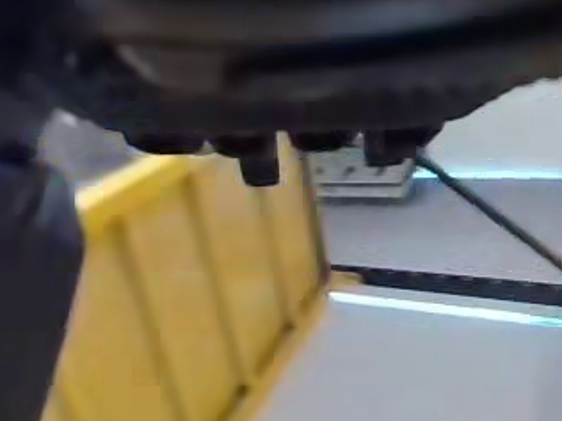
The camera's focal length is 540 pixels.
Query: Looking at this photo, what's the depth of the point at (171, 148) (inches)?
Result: 4.2 inches
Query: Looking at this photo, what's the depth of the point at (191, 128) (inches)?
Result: 2.6 inches
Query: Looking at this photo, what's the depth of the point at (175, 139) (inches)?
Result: 3.9 inches
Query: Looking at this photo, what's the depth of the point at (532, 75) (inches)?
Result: 2.5 inches
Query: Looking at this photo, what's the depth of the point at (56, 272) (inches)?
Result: 2.2 inches
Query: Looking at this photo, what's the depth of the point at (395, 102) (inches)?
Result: 2.6 inches
